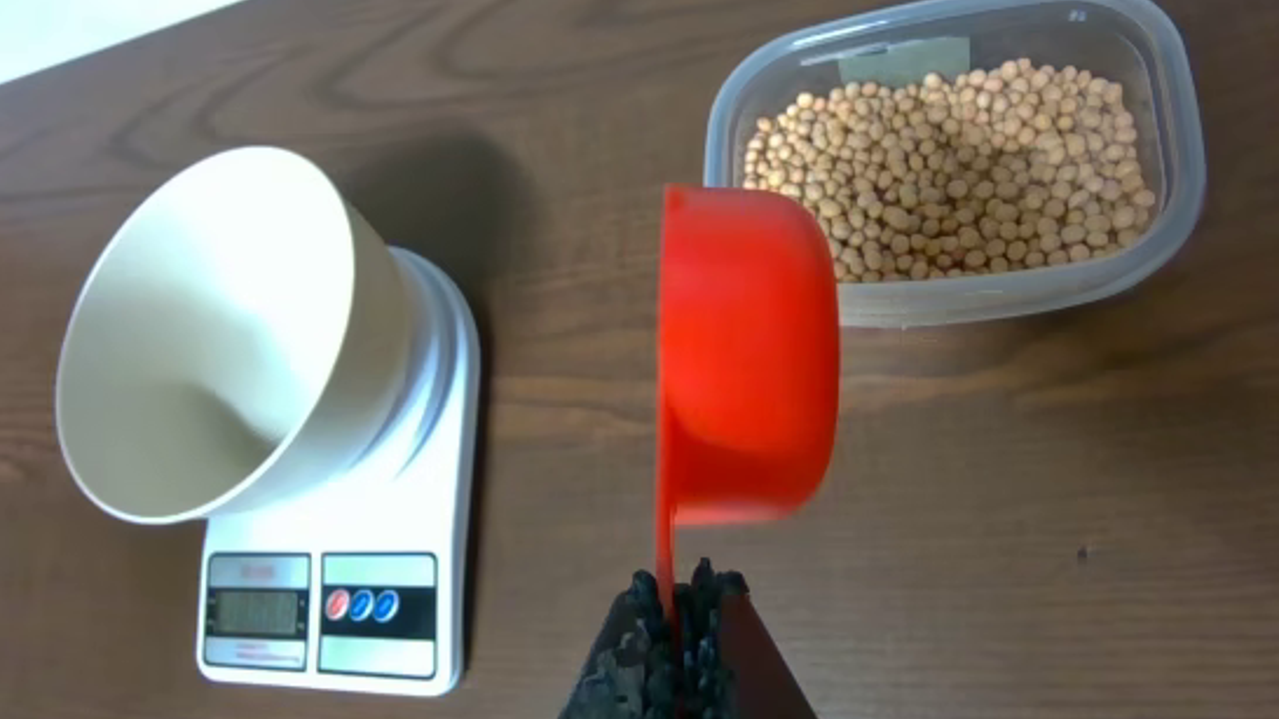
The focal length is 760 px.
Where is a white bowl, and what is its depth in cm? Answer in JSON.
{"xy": [235, 352], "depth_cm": 39.0}
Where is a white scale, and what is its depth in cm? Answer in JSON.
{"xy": [329, 612], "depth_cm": 35.7}
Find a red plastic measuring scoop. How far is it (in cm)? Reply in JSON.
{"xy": [746, 415], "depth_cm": 9.3}
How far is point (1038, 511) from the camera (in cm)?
28.1
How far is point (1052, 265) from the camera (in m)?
0.25
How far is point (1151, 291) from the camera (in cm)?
28.9
